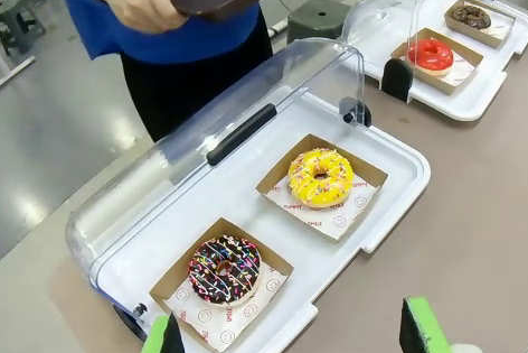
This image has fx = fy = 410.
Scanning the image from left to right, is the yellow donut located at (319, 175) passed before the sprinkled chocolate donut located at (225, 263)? no
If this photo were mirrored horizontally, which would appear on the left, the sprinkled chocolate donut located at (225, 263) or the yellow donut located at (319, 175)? the yellow donut
